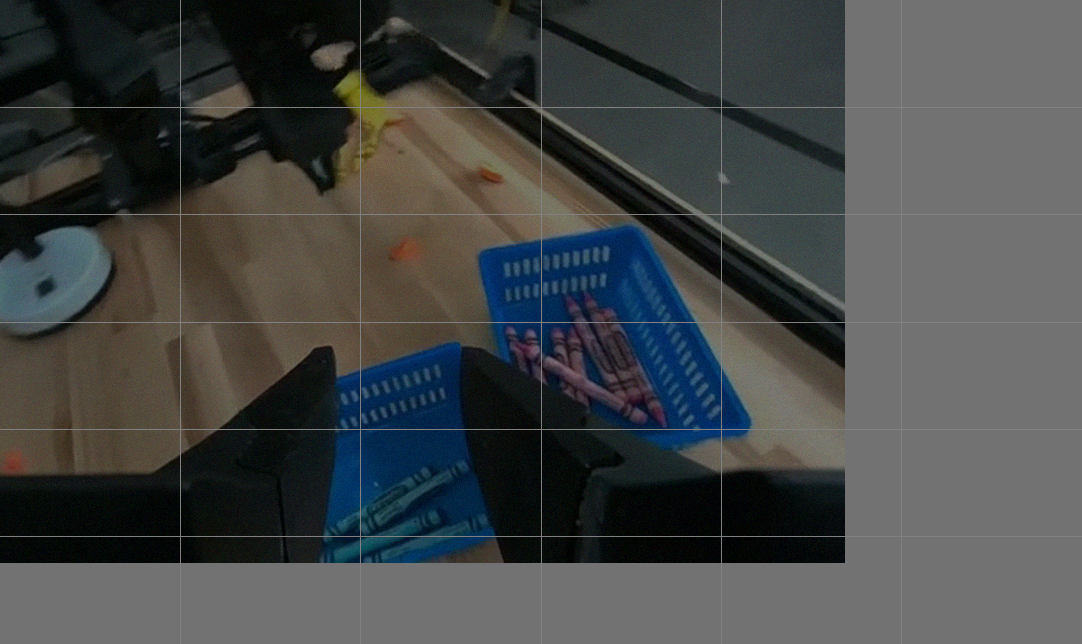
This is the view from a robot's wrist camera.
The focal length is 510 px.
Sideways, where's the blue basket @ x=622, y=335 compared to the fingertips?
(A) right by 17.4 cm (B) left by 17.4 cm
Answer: (A) right by 17.4 cm
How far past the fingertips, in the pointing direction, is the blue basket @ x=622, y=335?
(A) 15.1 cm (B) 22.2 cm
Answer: (B) 22.2 cm
